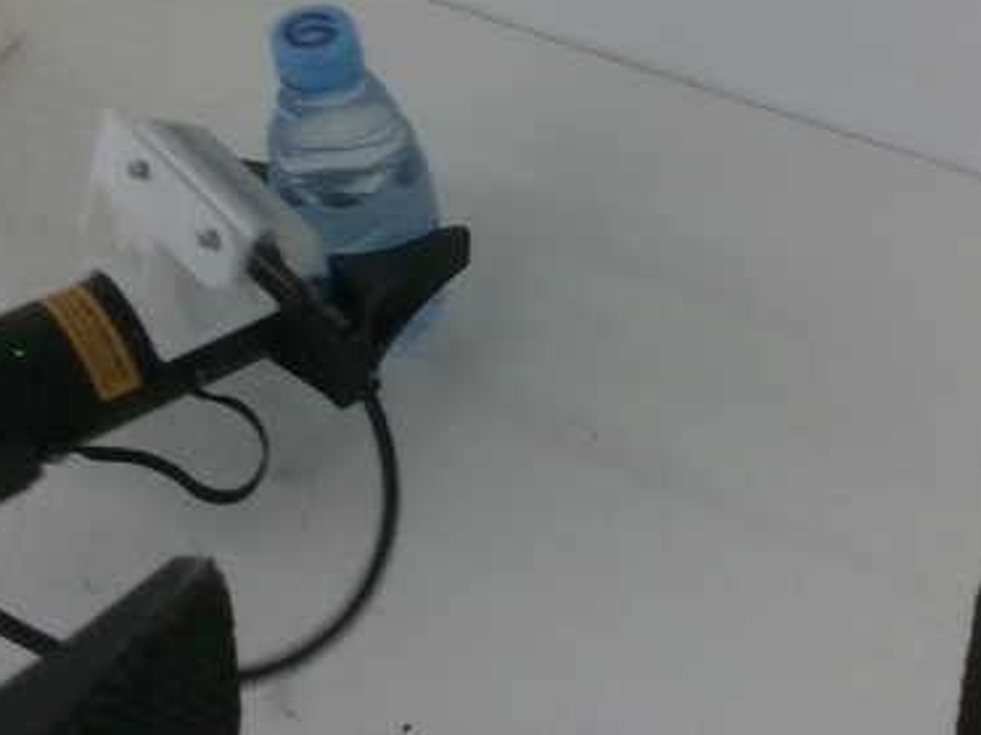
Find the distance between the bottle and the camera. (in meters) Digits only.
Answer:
0.453
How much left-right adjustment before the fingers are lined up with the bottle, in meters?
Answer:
left 0.076
